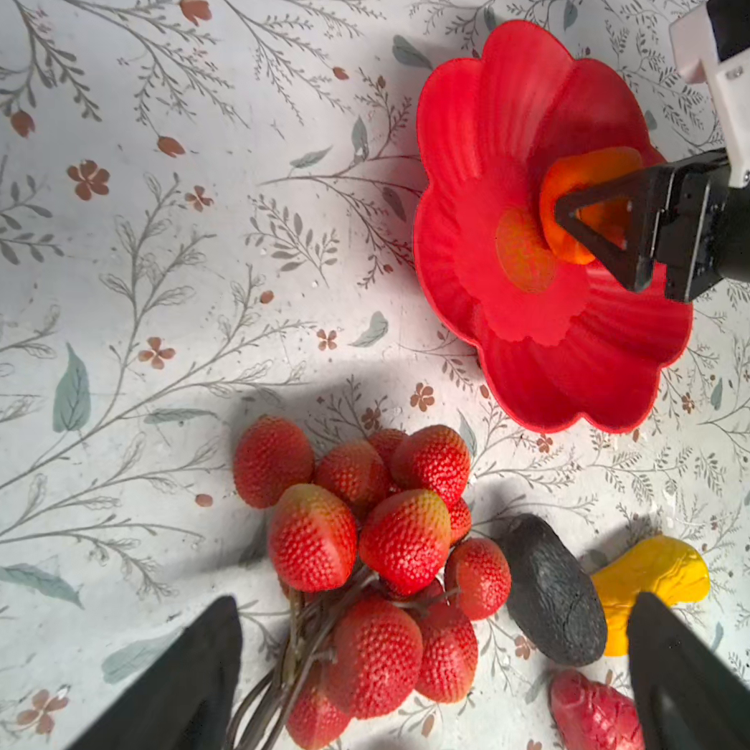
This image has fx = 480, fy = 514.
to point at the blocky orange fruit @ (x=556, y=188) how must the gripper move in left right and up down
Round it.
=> 0.09 m to the right, 0.03 m up
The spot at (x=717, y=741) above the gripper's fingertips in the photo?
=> No
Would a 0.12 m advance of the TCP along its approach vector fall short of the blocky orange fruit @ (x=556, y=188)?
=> Yes
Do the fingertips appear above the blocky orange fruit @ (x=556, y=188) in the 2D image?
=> No
